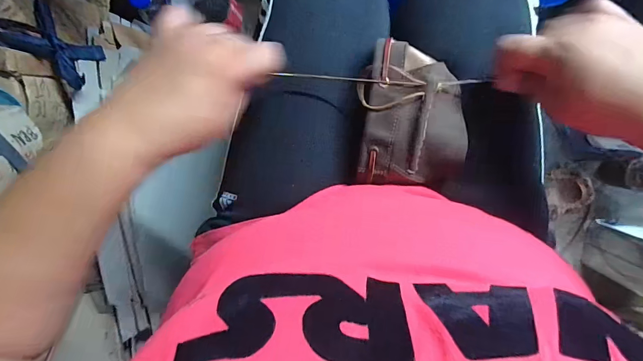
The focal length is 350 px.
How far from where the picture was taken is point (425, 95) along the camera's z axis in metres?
0.280

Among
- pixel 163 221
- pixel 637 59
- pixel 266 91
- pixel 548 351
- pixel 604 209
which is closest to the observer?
pixel 548 351

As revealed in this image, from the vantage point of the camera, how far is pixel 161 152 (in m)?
0.243

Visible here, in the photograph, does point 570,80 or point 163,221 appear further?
point 163,221

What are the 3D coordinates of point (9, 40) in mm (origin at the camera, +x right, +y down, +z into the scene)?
(-366, -165, 408)

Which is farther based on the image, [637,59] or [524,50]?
[524,50]

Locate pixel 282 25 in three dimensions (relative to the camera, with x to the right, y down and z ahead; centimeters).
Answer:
(-3.6, -14.4, 32.4)

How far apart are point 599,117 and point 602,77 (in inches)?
1.01

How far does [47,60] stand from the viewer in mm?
453

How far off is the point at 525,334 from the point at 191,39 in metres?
0.262

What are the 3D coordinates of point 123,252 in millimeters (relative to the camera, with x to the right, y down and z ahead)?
(-301, 109, 527)

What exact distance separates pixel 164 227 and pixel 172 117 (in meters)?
0.434

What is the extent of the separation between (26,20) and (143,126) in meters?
0.335

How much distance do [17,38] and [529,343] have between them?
57.5 centimetres

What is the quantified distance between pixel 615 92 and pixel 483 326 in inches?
6.61

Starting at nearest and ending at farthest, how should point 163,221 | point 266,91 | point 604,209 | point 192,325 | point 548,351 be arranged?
point 548,351 < point 192,325 < point 266,91 < point 163,221 < point 604,209

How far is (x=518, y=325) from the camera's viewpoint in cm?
15.5

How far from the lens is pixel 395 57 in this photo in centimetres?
28.3

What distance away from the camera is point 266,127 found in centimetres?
31.8

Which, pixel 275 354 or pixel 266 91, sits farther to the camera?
pixel 266 91

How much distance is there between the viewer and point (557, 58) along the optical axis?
234 mm

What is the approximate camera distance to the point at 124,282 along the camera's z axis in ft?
1.758

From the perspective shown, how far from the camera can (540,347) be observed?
14.4 centimetres
